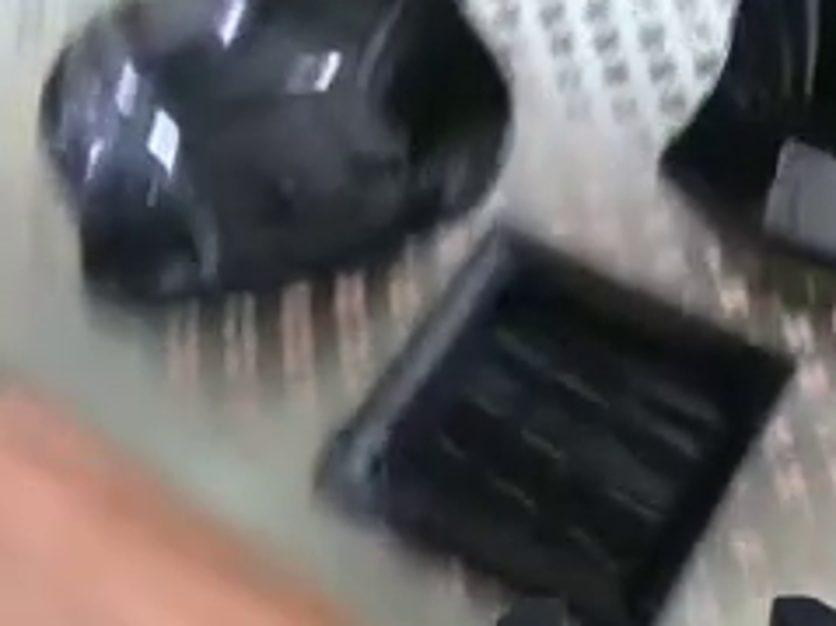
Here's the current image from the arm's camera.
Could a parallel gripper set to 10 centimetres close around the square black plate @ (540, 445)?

Yes.

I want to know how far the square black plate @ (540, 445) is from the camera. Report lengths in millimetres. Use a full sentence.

In this image, the depth of the square black plate @ (540, 445) is roughly 208 millimetres.

